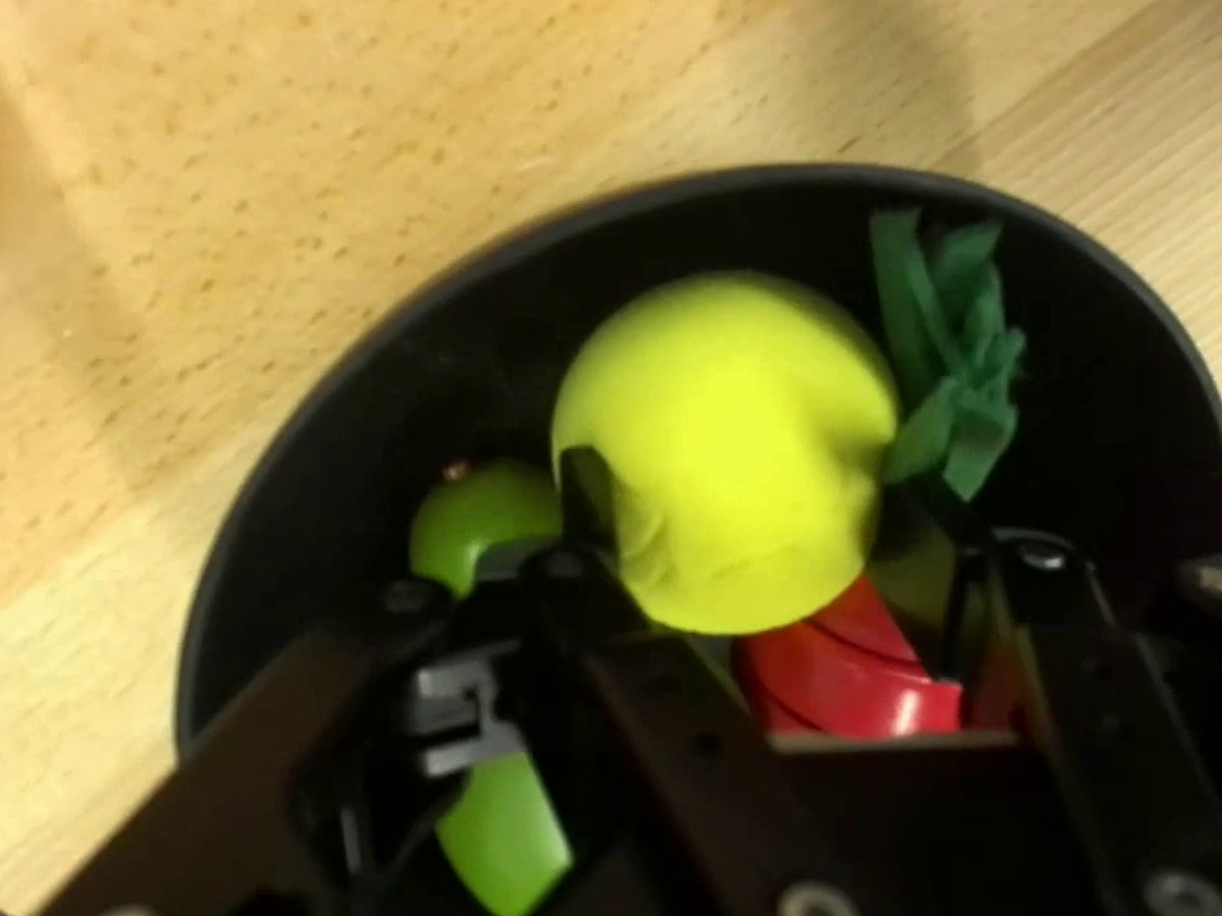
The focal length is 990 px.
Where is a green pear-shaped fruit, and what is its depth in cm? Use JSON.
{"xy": [727, 398], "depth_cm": 15.5}
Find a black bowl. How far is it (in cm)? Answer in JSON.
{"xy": [1115, 474], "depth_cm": 16.4}
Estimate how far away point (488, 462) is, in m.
0.193
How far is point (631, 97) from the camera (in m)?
0.174
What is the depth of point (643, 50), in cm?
17.2
